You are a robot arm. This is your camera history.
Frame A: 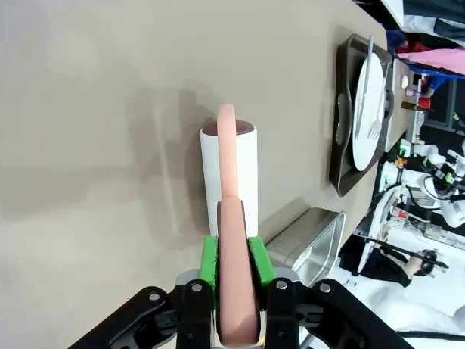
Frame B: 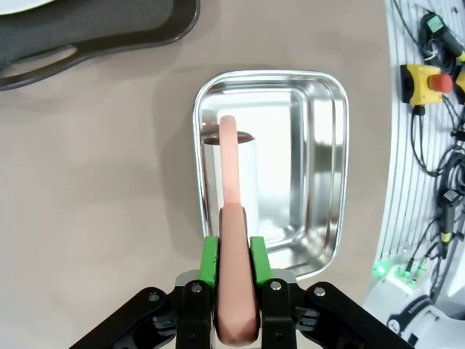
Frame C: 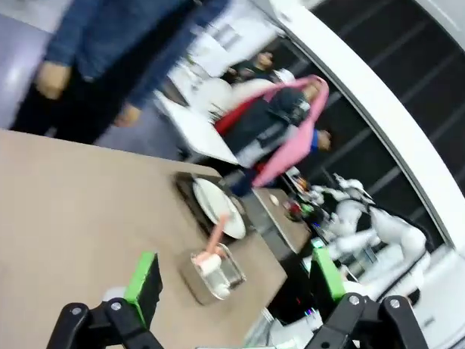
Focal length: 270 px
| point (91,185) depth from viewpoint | 54 cm. |
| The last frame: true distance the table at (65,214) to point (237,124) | 173 cm. |
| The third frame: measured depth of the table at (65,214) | 43 cm. |
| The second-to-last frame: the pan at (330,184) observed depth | 25 cm. |
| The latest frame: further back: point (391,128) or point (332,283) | Point (391,128). |
